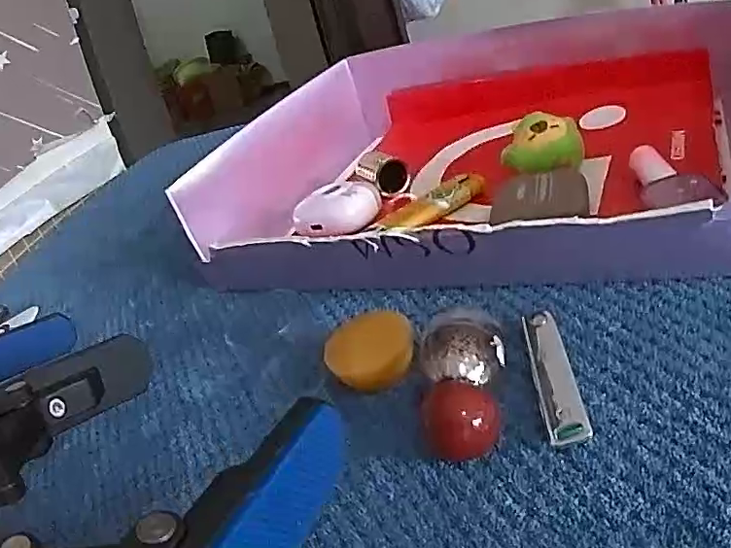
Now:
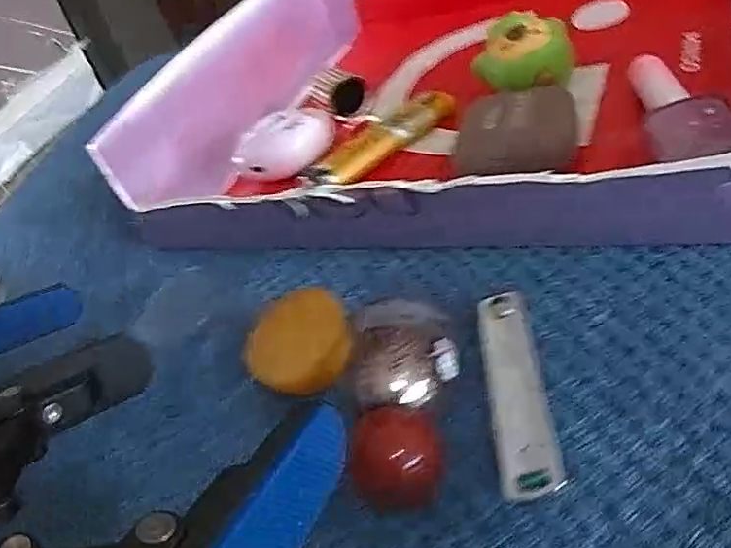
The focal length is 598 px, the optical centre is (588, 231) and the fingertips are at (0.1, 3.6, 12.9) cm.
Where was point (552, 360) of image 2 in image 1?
[578, 357]
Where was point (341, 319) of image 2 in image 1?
[407, 330]
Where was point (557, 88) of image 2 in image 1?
[572, 171]
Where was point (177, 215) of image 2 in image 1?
[253, 252]
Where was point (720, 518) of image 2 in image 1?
[711, 452]
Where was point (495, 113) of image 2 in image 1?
[523, 188]
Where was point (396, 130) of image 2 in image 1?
[438, 201]
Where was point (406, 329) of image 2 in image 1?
[467, 327]
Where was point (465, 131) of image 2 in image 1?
[497, 204]
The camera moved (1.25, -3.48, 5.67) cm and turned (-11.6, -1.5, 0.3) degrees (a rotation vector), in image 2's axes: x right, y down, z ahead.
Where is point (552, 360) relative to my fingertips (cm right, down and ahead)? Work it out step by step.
Match in image 1: (578, 357)
Lens distortion: small
With the camera's turn undone = (578, 357) rotated by (11.6, 1.5, -0.3) degrees = (594, 234)
Shift in y = 234 − 360 = -126 px
Pixels from centre = 234 − 231 = 3 px
Depth = (focal length × move down − pixels from centre × move ahead) / shift = (598 × (-3.48) − 3 × 5.67) / (-126) = (-2081.04 − 17.01) / (-126) = -2098.05 / (-126) = 16.7 cm
Right of the camera = (x − centre x) × depth / focal length = (552 − 588) × 16.7 / 598 = -1.0 cm
Down from the camera = (y − centre y) × depth / focal length = (360 − 231) × 16.7 / 598 = 3.6 cm
Offset = (right, down, depth) − fingertips = (-1.0, 3.6, 16.7) − (0.1, 3.6, 12.9) = (-1.1, 0.0, 3.8) cm
If I closed now, would that point be between the fingertips? no
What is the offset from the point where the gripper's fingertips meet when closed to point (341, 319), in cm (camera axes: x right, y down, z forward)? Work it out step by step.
Match in image 1: (407, 330)
Lens distortion: large, but it mostly cancels out here
With the camera's turn undone = (407, 330) rotated by (11.6, 1.5, -0.3) degrees = (426, 209)
Shift in y = 209 − 319 = -110 px
Pixels from centre = 209 − 231 = -22 px
Depth = (focal length × move down − pixels from centre × move ahead) / shift = (598 × (-3.48) − (-22) × 5.67) / (-110) = (-2081.04 − (-124.74)) / (-110) = -1956.3 / (-110) = 17.8 cm
Right of the camera ≈ -7.9 cm
Down from the camera ≈ 2.8 cm
Offset = (right, down, depth) − fingertips = (-7.9, 2.8, 17.8) − (0.1, 3.6, 12.9) = (-8.0, -0.8, 4.9) cm
If I closed now, would that point be between the fingertips? no
